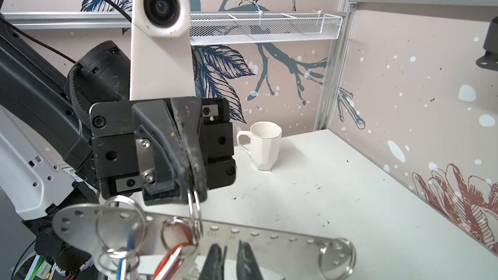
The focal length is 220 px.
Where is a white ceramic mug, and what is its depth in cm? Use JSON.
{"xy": [271, 129], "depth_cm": 60.4}
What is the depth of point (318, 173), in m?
0.607
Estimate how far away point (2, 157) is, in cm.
27.7
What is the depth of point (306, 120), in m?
0.852
